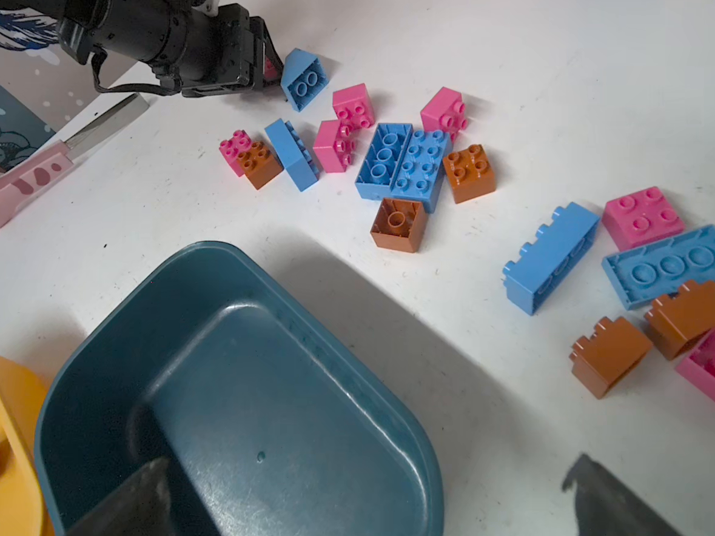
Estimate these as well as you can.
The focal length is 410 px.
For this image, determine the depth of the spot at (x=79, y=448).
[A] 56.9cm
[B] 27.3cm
B
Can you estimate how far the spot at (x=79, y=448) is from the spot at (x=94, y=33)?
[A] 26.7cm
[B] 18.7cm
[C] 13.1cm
A
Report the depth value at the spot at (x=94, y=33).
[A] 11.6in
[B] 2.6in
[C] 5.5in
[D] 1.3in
A
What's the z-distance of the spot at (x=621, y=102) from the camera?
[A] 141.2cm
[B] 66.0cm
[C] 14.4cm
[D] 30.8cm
D
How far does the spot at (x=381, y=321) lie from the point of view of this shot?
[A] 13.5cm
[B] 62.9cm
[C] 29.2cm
C
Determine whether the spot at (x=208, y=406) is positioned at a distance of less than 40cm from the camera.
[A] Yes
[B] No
A
